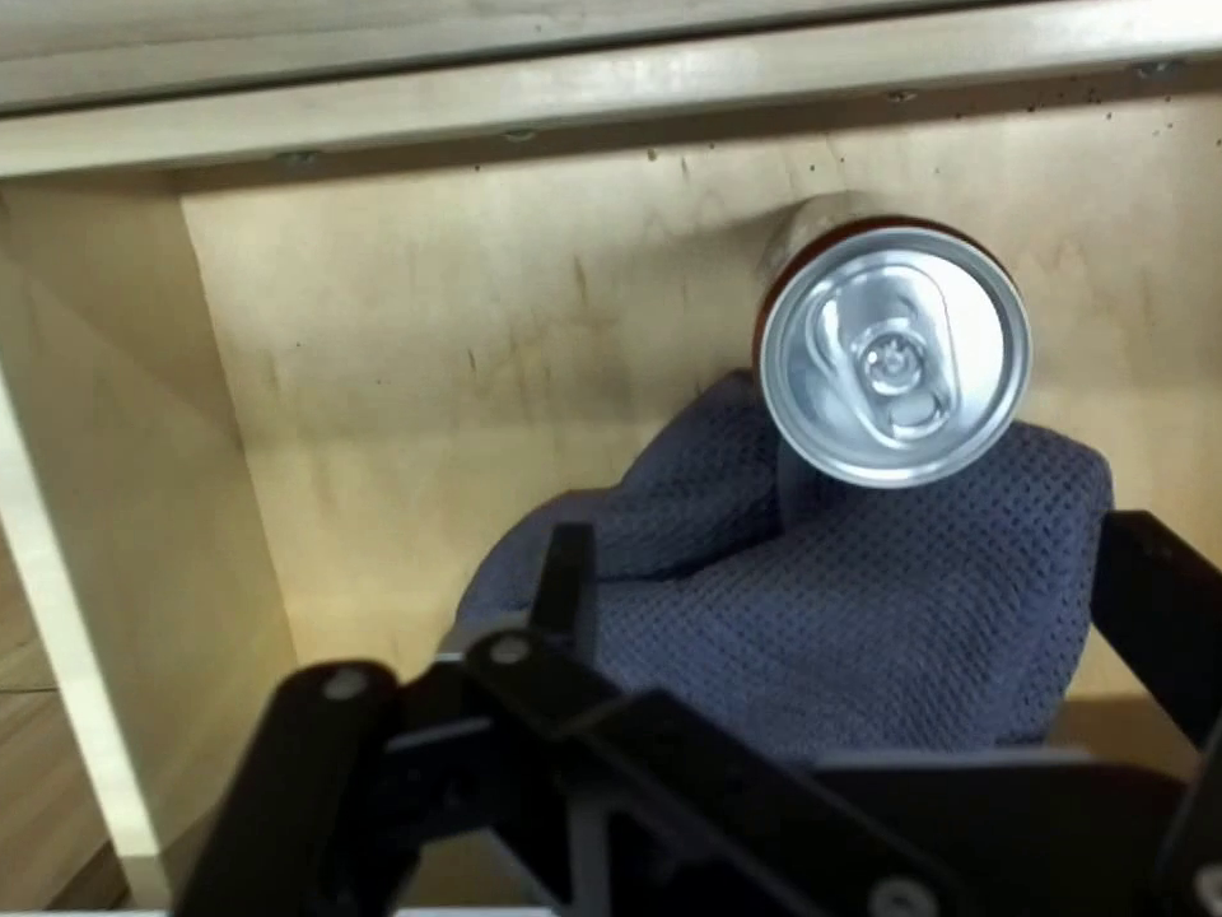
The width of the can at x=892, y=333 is 5.5cm.
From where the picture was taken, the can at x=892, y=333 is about 18.4cm away.
